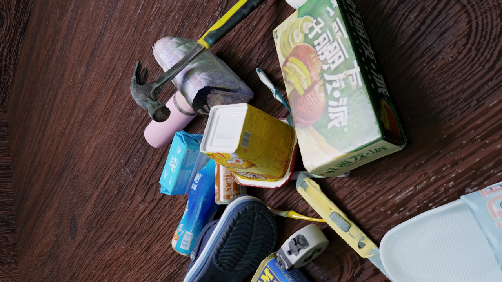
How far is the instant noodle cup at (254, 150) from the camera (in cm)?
54.8
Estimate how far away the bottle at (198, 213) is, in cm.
69.3
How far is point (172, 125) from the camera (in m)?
0.773
